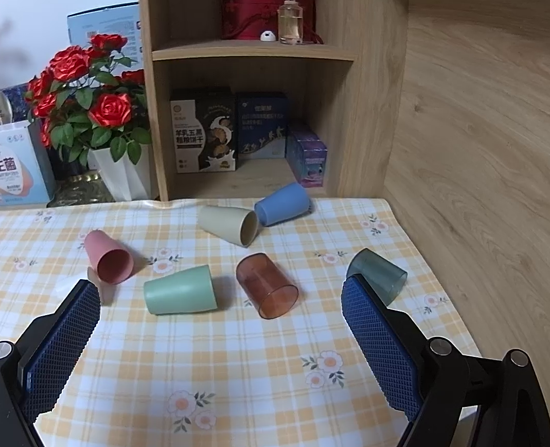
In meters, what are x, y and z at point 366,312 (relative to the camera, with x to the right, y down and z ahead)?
(0.031, 0.030, 0.101)

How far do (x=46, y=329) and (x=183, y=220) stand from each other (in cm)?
61.6

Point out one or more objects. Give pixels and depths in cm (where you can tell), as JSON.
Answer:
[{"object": "green cup", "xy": [179, 290], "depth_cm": 44.8}, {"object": "grey-green cup", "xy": [377, 274], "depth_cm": 51.0}, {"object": "wooden wall", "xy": [505, 164]}, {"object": "beige cup", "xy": [229, 224], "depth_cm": 59.4}, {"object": "pink cup", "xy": [108, 258]}, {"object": "blue cup", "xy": [282, 203], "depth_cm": 66.9}]

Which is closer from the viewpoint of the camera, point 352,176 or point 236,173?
point 352,176

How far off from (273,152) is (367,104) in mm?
399

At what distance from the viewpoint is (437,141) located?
558 millimetres

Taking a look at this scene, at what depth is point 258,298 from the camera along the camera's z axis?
46.4 centimetres

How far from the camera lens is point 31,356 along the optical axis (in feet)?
0.20

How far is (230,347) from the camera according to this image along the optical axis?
441 mm

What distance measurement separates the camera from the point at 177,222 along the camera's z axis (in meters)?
0.66

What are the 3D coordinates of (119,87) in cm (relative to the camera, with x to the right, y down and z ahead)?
(-33.8, -30.2, 60.0)

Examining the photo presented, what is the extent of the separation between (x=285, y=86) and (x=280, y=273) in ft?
2.20

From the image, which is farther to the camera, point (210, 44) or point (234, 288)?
point (210, 44)

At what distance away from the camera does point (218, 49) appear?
0.53 metres

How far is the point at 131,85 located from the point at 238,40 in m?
0.28

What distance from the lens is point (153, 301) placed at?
0.44 meters

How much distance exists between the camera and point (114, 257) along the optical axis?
531 millimetres
